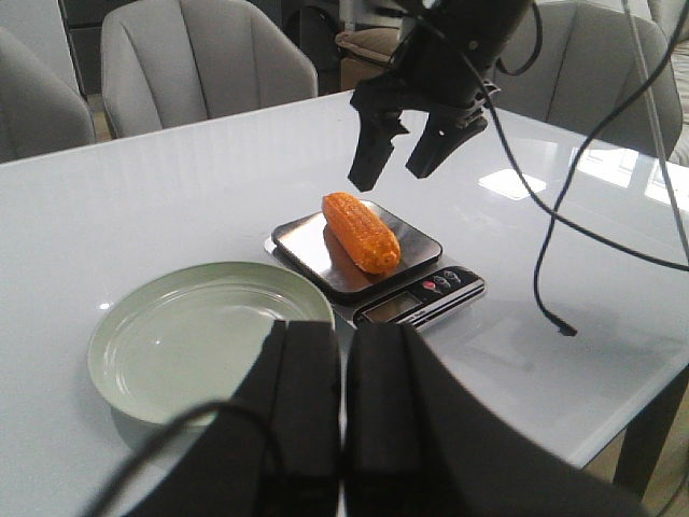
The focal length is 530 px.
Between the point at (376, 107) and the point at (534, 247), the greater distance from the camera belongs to the point at (534, 247).
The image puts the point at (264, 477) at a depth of sixty-nine millimetres.
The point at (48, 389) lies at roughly four hundred twenty millimetres from the camera.
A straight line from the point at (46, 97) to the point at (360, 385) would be one thousand eighty-four millimetres long.
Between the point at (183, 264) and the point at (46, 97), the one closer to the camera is the point at (183, 264).
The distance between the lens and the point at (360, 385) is ninety-one millimetres.
